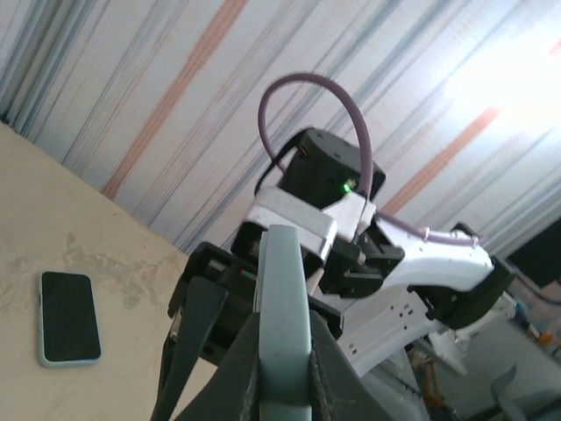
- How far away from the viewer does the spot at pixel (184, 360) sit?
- I'd estimate 15.4 centimetres.
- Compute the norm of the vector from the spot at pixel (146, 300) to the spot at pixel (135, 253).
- approx 11.0 centimetres
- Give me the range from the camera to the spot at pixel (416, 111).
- Depth: 69.9 centimetres.
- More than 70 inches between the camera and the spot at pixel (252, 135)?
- No.
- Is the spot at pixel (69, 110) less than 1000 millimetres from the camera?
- Yes.
